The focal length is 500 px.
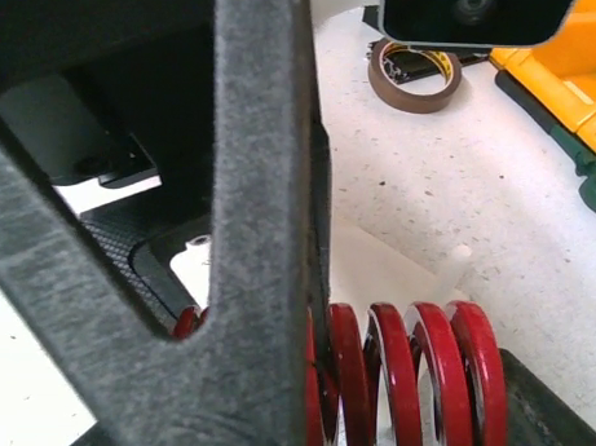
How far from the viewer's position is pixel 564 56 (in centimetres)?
55.7

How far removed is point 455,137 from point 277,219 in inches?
18.99

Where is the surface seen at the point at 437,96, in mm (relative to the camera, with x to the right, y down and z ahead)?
(145, -131, 508)

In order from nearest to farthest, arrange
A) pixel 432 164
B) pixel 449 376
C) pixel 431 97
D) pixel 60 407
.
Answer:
pixel 449 376 < pixel 60 407 < pixel 432 164 < pixel 431 97

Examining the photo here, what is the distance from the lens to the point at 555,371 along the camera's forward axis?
345 millimetres

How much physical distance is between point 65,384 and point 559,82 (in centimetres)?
52.0

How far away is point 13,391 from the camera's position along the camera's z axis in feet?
0.99

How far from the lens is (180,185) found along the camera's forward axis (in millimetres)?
116

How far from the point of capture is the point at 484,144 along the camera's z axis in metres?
0.50

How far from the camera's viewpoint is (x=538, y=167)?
1.590ft

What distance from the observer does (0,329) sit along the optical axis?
325 millimetres

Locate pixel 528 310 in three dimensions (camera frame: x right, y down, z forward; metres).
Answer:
(0.176, 0.067, 0.375)

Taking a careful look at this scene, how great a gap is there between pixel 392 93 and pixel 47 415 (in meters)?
0.40

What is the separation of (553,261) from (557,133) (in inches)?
6.66

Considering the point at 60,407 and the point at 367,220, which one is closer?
the point at 60,407

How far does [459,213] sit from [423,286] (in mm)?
93

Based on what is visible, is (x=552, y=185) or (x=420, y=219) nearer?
(x=420, y=219)

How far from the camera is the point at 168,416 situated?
53mm

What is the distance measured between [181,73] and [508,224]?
393mm

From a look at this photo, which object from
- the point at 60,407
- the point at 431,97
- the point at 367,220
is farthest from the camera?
the point at 431,97

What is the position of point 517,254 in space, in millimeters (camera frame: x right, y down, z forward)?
(184, 26, 411)

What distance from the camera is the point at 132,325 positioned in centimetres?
5.4

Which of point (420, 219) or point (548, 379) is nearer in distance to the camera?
point (548, 379)
